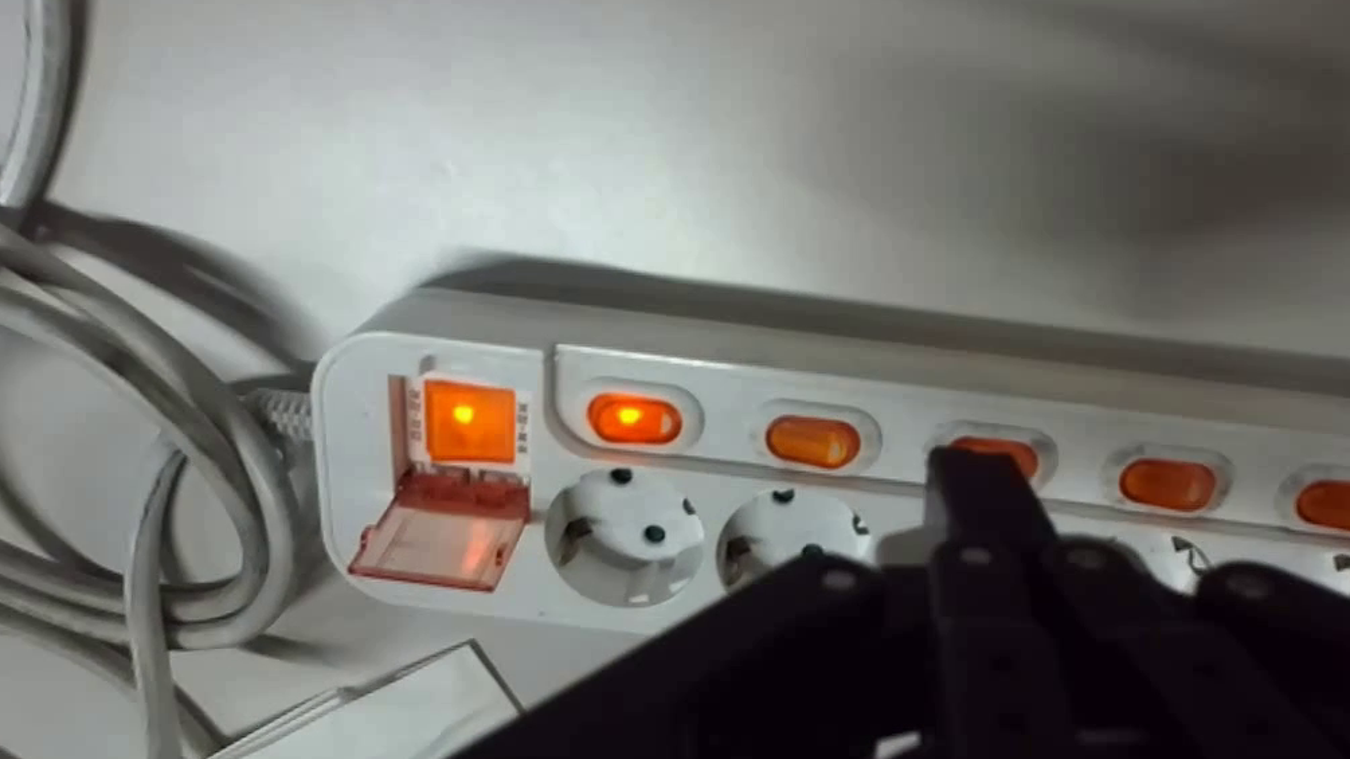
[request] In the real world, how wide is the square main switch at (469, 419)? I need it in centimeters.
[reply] About 2.2 cm, judging by the image.
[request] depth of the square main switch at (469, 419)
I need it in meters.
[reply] Somewhere near 0.235 m.
